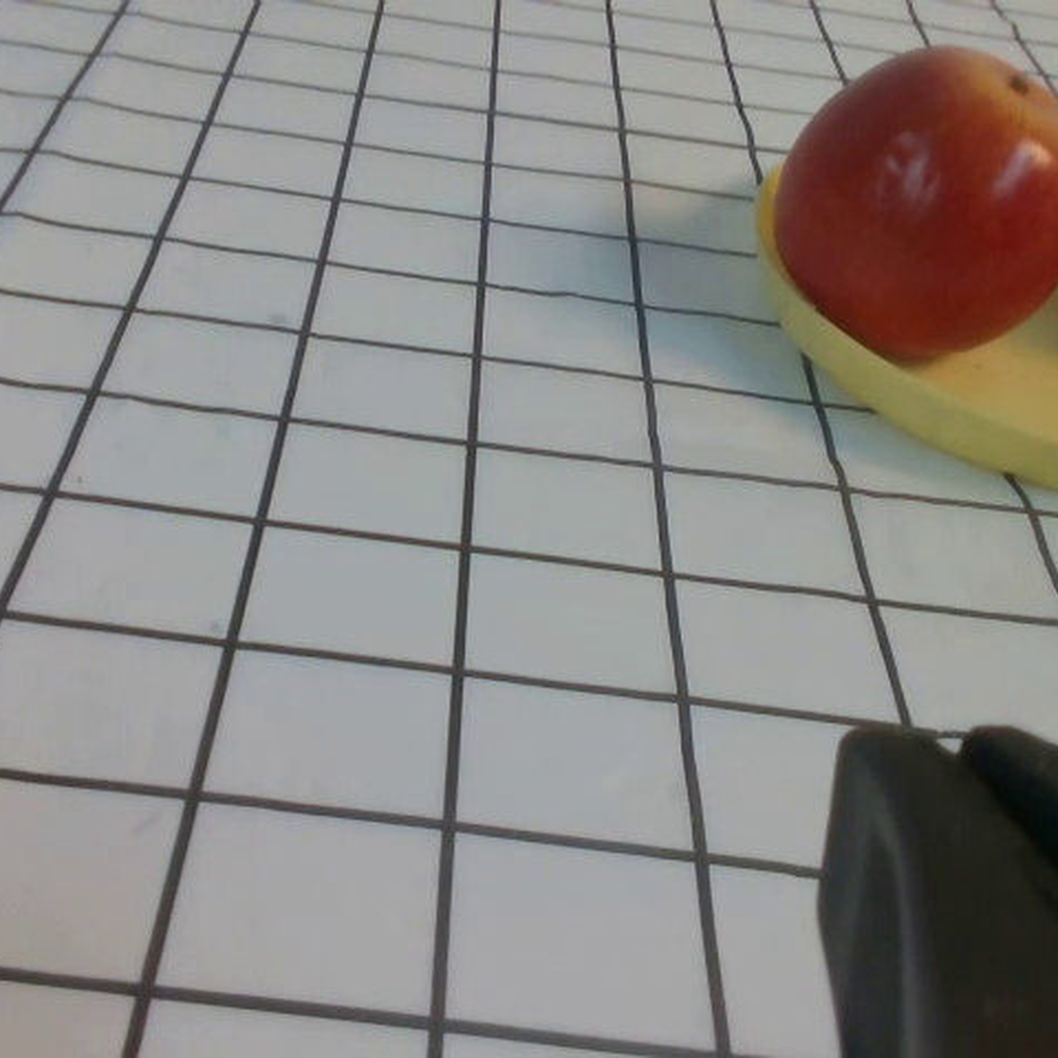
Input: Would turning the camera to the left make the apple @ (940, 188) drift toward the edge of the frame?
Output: yes
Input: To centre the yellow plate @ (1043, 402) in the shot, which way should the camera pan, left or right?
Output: right
